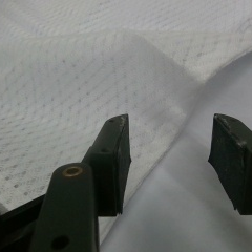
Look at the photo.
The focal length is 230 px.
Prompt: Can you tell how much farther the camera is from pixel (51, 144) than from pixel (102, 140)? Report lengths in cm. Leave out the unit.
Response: 6.9

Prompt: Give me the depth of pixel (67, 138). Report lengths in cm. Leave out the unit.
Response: 14.8

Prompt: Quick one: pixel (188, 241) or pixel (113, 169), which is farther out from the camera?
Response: pixel (188, 241)

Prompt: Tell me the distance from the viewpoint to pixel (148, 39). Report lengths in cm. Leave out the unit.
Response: 13.6

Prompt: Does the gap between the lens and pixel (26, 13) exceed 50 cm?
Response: no

